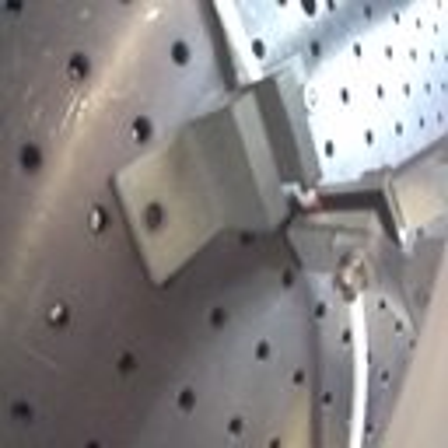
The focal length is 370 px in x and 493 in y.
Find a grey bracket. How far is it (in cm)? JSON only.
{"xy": [225, 169], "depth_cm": 10.7}
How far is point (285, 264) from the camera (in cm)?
14.4
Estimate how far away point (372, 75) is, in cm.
17.9
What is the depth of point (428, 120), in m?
0.221
